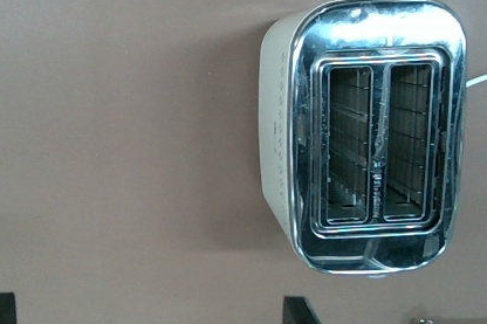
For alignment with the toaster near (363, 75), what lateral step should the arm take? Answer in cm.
right by 17.5
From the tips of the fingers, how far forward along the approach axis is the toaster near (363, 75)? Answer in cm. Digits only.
25.2
